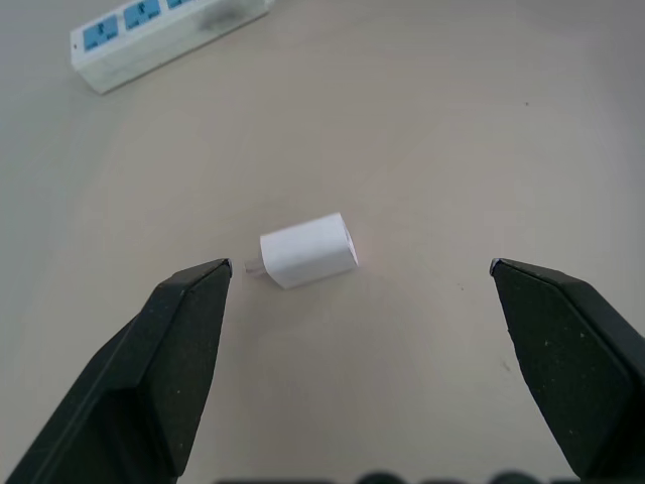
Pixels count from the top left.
I need the depth offset of the point at column 342, row 241 relative to the point at column 175, row 283, please.
1. 6.3 centimeters
2. 3.6 centimeters
3. 2.0 centimeters
4. 11.1 centimeters
Answer:
4
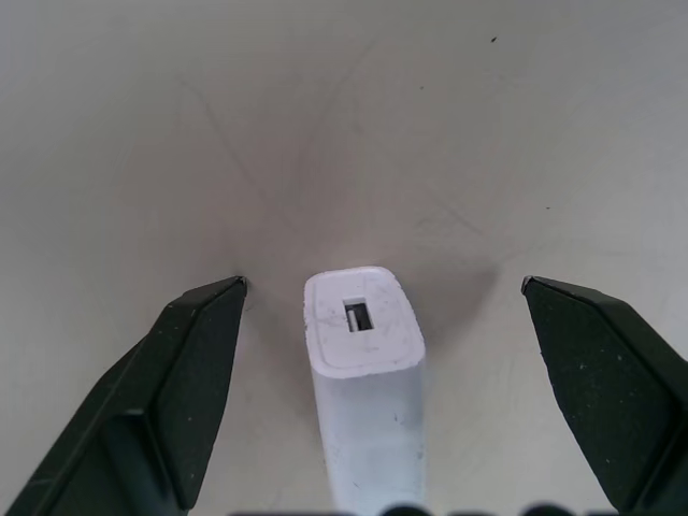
I need the depth offset of the point at column 443, row 259 relative to the point at column 296, row 38, please.
1. 5.5 centimeters
2. 0.6 centimeters
3. 1.3 centimeters
4. 2.6 centimeters
Answer:
4
